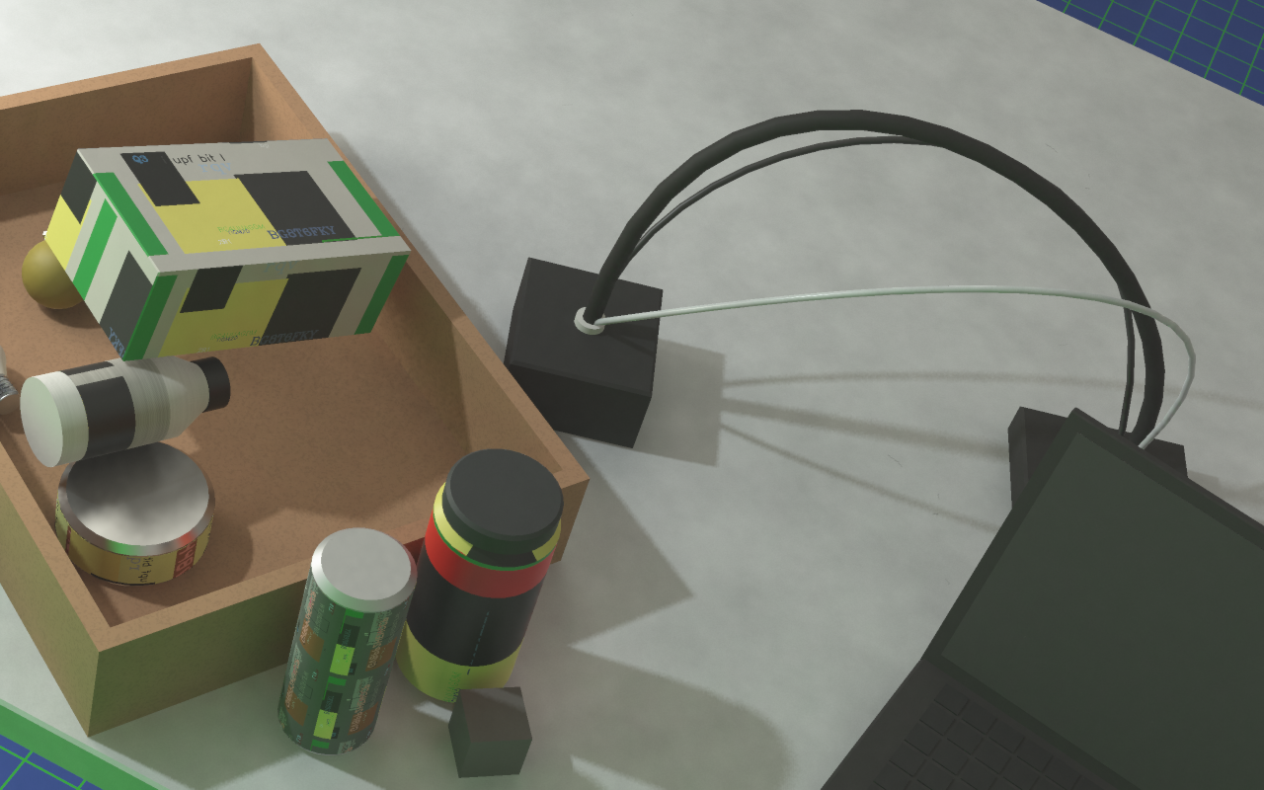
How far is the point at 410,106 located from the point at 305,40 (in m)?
0.093

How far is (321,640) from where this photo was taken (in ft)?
3.707

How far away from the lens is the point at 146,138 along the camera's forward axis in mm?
1456

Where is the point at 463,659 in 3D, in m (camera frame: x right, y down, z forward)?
(-0.090, 0.141, 1.207)

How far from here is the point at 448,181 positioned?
5.040 feet

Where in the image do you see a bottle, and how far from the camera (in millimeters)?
(118, 405), 1218 millimeters

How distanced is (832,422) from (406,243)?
305mm

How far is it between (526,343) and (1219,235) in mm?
617

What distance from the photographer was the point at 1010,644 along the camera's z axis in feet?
4.278

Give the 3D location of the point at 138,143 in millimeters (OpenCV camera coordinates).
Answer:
(-318, -162, 1455)

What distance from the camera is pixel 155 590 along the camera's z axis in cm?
124.1

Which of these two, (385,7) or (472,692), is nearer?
(472,692)

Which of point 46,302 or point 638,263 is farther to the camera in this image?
point 638,263

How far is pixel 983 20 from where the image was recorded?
1.831 meters

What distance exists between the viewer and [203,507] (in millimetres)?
1244

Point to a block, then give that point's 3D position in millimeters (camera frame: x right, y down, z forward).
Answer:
(490,732), at (-75, 178, 1194)

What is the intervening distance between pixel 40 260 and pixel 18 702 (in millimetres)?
291

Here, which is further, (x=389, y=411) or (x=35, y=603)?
(x=389, y=411)

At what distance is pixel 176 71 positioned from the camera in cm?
142.9
